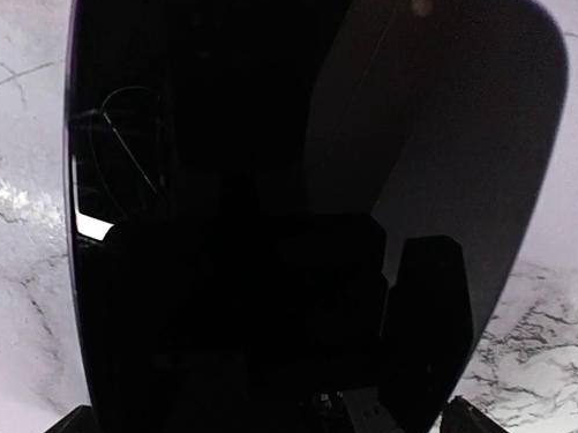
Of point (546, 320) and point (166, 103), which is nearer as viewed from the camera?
point (166, 103)

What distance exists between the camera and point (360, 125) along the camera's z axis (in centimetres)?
6.8

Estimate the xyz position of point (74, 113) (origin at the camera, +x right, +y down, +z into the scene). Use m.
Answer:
(-0.039, -0.019, 0.064)

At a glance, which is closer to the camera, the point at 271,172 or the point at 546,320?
the point at 271,172

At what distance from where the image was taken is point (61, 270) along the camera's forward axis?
0.074m

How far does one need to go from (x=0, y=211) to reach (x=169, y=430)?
6.7 cm

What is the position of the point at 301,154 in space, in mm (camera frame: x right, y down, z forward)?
(2, -11, 69)

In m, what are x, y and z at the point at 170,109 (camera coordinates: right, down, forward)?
(-0.020, -0.019, 0.065)

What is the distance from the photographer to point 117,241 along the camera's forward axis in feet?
0.235

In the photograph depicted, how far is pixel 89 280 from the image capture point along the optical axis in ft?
0.246

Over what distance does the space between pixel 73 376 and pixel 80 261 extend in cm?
3.5

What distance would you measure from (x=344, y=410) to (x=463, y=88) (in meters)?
0.078

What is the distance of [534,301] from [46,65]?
0.121m

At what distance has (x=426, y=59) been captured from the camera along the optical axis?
0.215 feet

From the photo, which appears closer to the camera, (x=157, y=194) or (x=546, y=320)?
(x=157, y=194)

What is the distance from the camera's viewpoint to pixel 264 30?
0.062 metres

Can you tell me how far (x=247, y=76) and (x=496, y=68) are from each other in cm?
4.8

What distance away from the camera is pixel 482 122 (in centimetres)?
7.0

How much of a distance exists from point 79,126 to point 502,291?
0.098 m

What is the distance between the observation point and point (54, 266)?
0.074 m

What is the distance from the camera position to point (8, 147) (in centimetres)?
6.5
